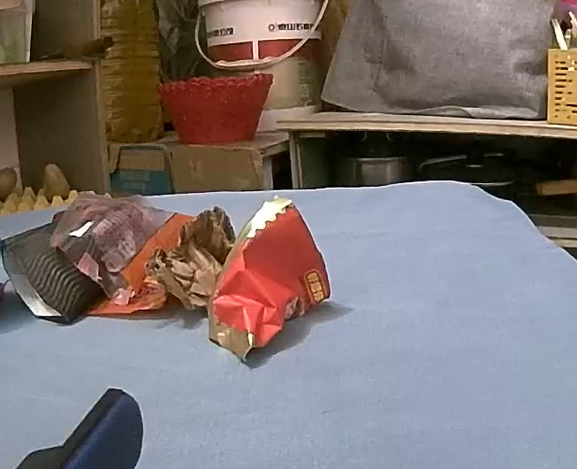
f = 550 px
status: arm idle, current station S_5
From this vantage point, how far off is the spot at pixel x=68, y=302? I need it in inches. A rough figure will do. 14
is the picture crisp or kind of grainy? kind of grainy and soft
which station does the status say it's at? S_5
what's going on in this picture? some crumpled wrappers and packaging sit on a table with a light blue cloth, with shelves, a bucket, a red basket and pots behind it.
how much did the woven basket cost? can't tell from a photo
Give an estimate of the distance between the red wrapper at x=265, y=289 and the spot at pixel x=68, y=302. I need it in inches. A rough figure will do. 6
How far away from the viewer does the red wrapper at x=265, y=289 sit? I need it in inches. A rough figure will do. 12
